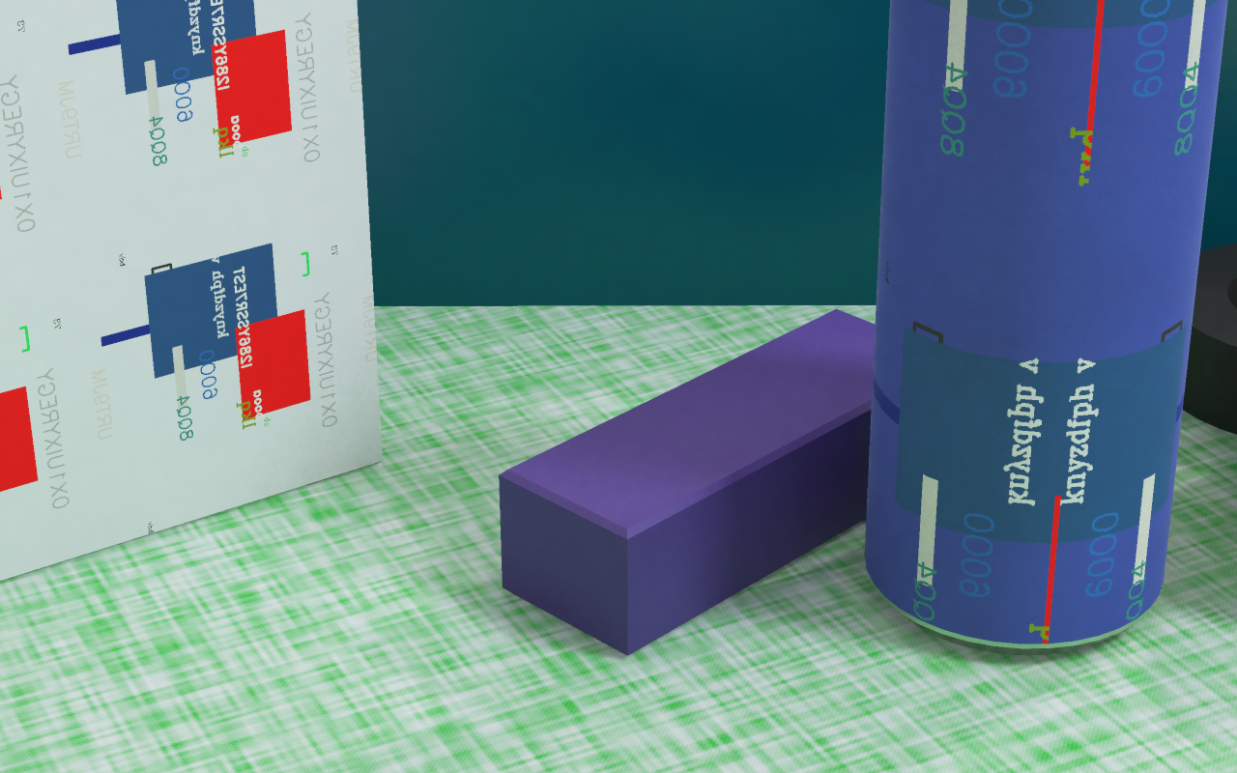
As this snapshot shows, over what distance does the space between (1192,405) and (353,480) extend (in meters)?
0.170

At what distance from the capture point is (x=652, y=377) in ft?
1.742

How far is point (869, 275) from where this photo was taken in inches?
21.95

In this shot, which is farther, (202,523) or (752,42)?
(752,42)

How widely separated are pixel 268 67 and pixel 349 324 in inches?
2.20

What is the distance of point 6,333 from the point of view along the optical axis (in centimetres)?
44.1

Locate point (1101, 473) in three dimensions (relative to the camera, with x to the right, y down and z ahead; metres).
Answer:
(0.080, 0.014, 0.418)

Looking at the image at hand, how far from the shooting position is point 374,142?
0.544 metres

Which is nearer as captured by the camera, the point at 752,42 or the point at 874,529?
the point at 874,529

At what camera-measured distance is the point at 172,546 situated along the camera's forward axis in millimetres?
471

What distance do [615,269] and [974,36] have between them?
0.595ft

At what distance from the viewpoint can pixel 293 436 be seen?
19.04 inches

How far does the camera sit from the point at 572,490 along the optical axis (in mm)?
438

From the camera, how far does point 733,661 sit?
437 mm

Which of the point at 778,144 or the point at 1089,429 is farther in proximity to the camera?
the point at 778,144

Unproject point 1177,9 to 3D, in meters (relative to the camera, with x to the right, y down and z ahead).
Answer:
(0.085, -0.057, 0.384)

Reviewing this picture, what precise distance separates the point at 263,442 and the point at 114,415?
32mm
